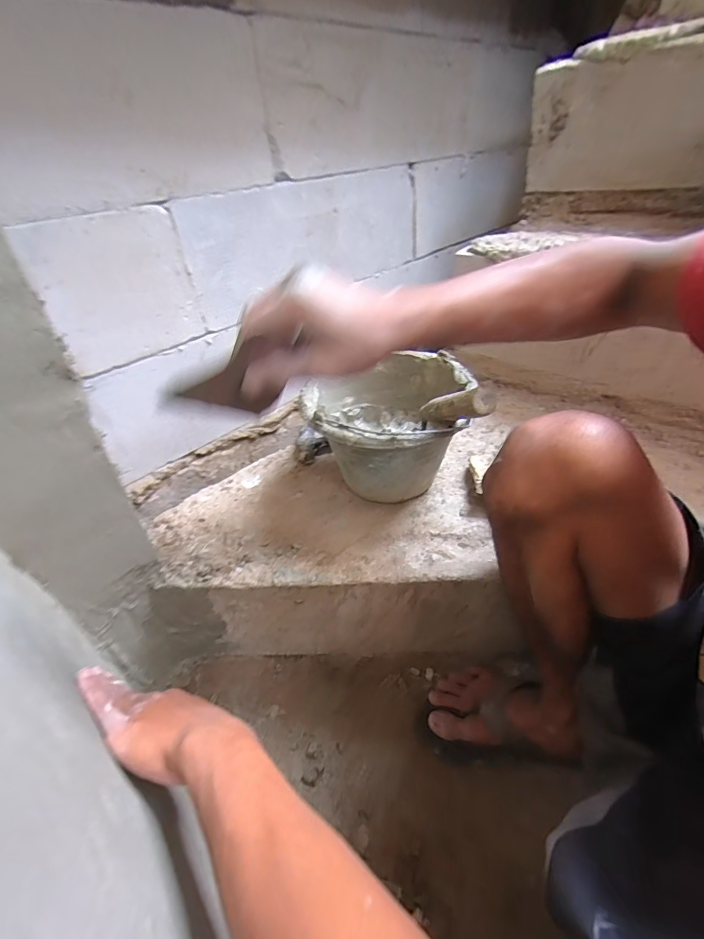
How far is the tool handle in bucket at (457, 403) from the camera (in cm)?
48.7
